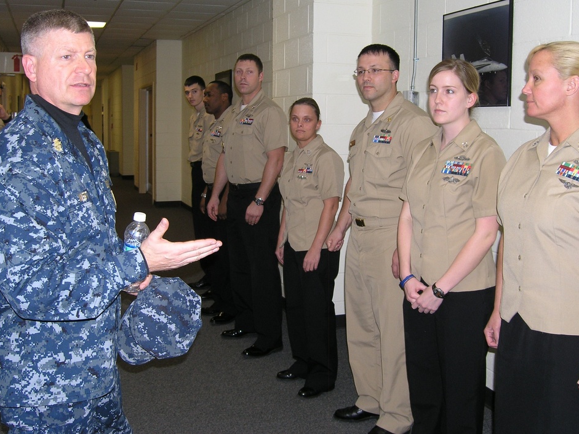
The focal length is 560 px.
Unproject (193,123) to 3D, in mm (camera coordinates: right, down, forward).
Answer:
(-945, -918, 5510)

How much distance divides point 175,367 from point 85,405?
2102 mm

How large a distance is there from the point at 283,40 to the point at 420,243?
2.51m

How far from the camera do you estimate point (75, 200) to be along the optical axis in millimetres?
1329

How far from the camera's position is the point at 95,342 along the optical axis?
55.1 inches

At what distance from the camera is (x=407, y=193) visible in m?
2.33

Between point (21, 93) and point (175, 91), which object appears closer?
point (175, 91)

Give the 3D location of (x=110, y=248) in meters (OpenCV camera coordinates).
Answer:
(-0.45, 0.08, 1.42)

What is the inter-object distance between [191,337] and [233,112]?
305 centimetres

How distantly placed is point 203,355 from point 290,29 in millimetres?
2392

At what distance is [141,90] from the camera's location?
11.2 meters

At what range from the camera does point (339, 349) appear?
12.2 feet

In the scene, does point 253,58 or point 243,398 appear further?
point 253,58

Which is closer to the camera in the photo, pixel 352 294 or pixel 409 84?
pixel 352 294

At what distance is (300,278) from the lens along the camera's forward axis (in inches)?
124

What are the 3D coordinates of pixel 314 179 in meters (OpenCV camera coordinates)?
(0.13, -0.20, 3.04)

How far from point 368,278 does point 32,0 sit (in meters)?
5.80

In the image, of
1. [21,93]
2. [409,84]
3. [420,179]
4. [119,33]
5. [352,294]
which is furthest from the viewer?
[21,93]

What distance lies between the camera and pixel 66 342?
1356mm

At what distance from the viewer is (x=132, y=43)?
10.0 m

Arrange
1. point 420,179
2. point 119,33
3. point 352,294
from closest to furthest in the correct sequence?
point 420,179
point 352,294
point 119,33

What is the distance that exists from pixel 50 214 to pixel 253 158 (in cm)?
256

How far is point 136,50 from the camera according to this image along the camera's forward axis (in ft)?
36.3
